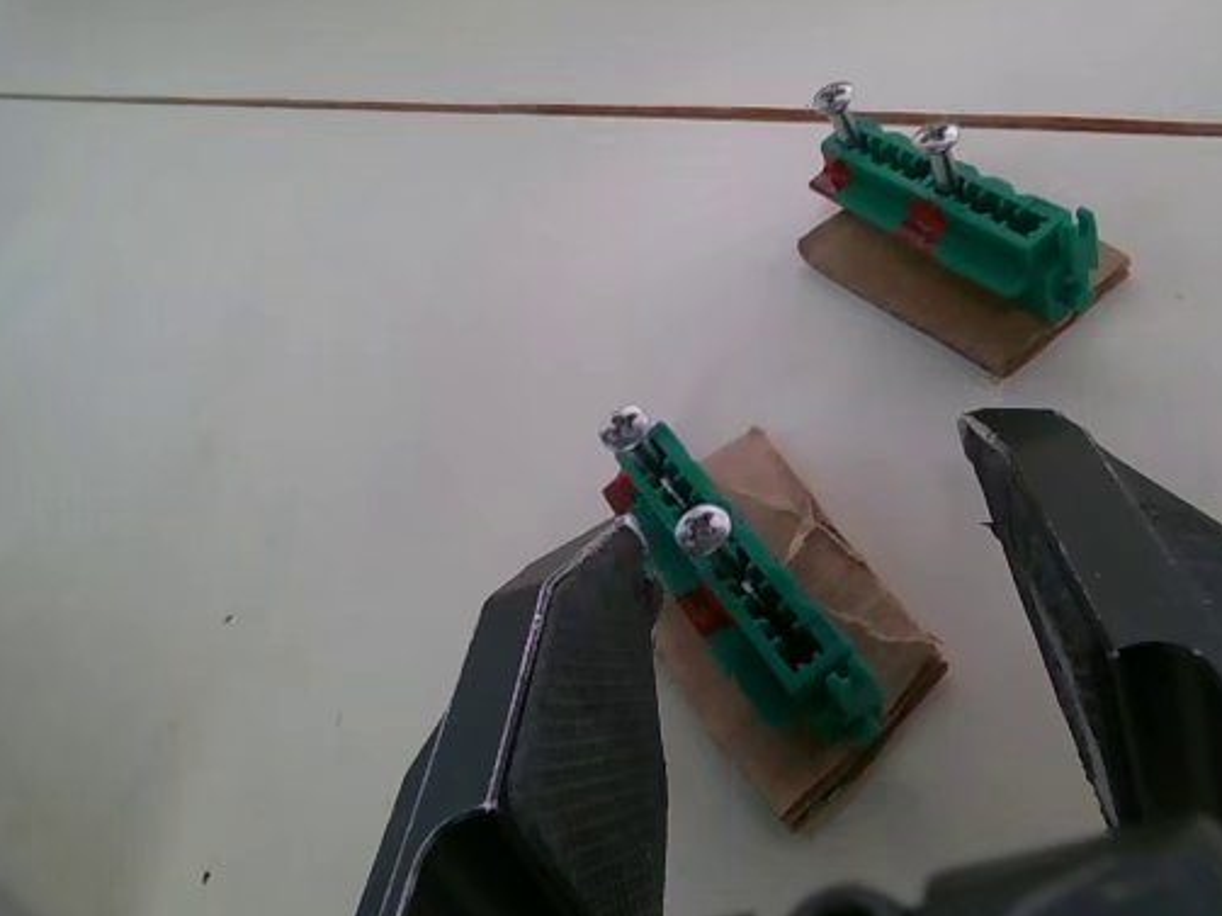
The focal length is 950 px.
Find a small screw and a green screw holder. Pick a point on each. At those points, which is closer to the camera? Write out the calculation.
Small screw: pixel (938, 137), depth ≈ 14.4 cm
Green screw holder: pixel (776, 642), depth ≈ 11.1 cm
Compare the depths: 11.1 < 14.4
Closer: green screw holder
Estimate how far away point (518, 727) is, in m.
0.07
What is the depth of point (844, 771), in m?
0.12
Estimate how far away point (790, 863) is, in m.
0.11
